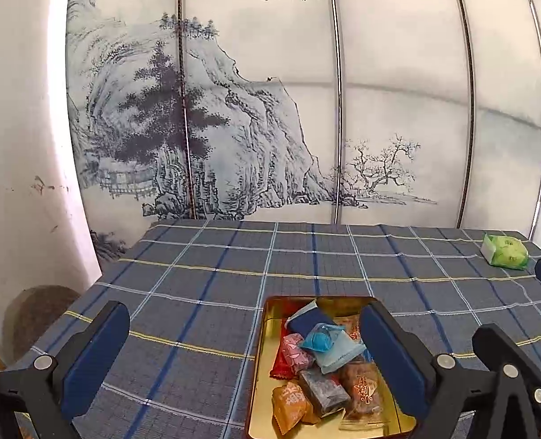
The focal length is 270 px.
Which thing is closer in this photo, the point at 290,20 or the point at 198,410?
the point at 198,410

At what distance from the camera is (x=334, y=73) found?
75.8 cm

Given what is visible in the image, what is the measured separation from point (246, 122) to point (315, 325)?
665 mm

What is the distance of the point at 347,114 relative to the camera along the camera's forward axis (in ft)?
2.65

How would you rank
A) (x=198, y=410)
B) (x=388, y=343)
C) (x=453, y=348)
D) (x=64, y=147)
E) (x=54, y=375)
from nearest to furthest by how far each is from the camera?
(x=54, y=375) < (x=388, y=343) < (x=198, y=410) < (x=453, y=348) < (x=64, y=147)

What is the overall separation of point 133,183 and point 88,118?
31.3cm

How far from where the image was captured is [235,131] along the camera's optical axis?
831 mm

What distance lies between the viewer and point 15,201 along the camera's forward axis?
642mm

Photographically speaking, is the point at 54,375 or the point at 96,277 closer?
the point at 54,375

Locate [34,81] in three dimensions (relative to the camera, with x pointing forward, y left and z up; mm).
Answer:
(630, 851, 526)

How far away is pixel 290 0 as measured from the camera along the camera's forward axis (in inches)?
26.13

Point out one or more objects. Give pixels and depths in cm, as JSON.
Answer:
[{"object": "checked cloth", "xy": [180, 278], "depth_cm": 53.0}]

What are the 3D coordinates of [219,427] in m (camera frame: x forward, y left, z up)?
(0.239, 0.051, -0.233)

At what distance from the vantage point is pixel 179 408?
25.7 centimetres

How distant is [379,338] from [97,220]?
113.6 centimetres

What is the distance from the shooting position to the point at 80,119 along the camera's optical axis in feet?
2.60

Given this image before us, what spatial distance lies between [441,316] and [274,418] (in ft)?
1.10

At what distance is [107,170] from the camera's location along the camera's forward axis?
87.2 centimetres
